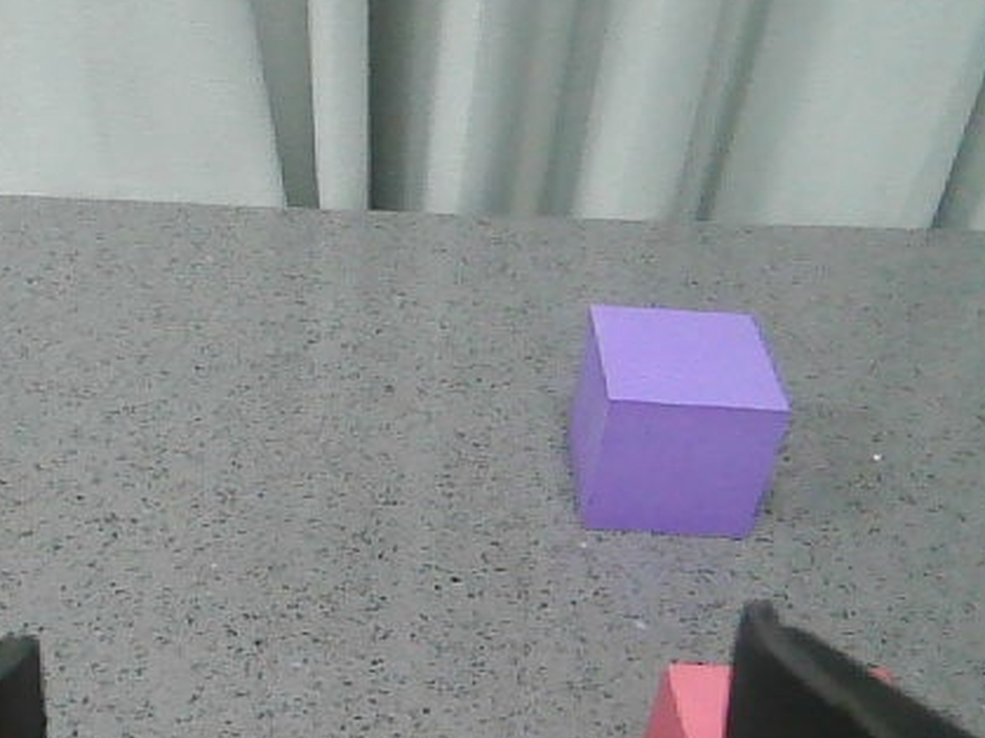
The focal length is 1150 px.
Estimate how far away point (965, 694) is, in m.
0.370
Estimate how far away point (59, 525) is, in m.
0.411
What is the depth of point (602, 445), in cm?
39.9
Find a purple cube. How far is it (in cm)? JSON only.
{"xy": [685, 410], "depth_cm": 38.8}
